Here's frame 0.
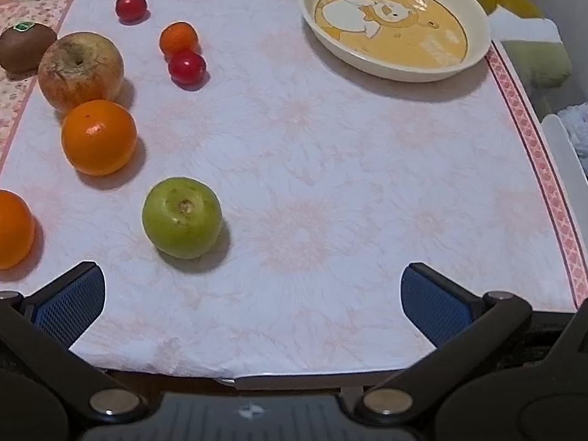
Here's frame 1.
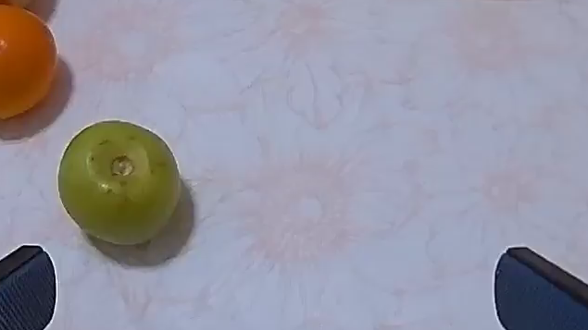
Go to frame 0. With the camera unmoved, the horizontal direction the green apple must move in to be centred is right.
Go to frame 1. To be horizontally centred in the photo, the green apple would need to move right.
